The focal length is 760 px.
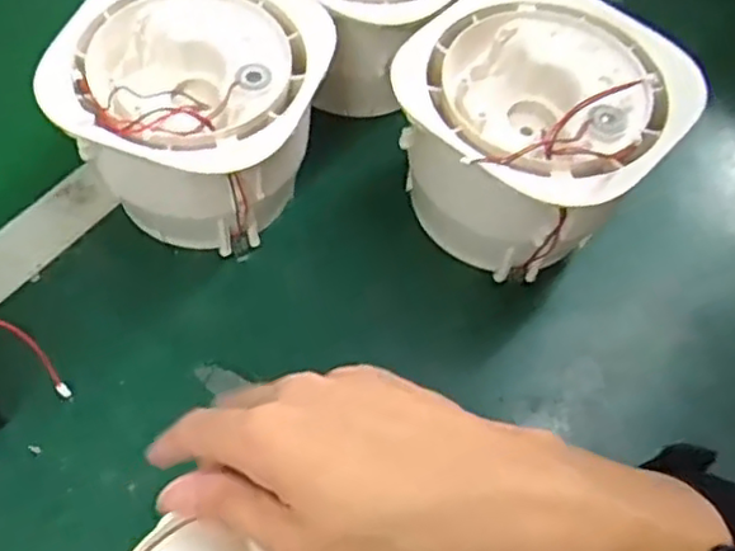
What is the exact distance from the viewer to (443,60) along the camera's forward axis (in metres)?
0.420

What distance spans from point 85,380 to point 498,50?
0.294 metres

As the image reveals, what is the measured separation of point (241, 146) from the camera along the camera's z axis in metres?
0.380

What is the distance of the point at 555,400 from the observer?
1.414 ft

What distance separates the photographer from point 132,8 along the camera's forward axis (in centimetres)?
41.7

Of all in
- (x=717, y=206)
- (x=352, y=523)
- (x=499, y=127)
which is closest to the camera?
(x=352, y=523)

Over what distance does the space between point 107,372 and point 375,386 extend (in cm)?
20.7

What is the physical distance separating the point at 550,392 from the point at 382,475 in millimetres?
227

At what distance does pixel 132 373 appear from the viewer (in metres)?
0.409

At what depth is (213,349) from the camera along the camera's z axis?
42.6cm

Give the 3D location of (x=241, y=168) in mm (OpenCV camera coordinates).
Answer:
(-64, -53, 380)

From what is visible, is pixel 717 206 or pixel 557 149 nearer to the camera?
pixel 557 149

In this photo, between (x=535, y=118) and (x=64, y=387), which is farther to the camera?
(x=535, y=118)

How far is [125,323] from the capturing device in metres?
0.429

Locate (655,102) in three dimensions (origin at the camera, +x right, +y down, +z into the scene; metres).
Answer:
(0.147, -0.088, 0.417)

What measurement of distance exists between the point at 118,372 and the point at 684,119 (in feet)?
1.085

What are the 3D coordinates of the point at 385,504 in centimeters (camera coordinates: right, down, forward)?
(0.5, 7.0, 22.7)

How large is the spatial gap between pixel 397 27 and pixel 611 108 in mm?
127

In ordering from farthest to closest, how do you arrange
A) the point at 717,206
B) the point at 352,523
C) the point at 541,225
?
1. the point at 717,206
2. the point at 541,225
3. the point at 352,523

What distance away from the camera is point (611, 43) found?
446mm

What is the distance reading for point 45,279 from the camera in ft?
1.401

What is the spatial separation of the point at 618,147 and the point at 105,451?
0.996 feet

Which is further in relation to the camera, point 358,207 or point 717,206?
point 717,206
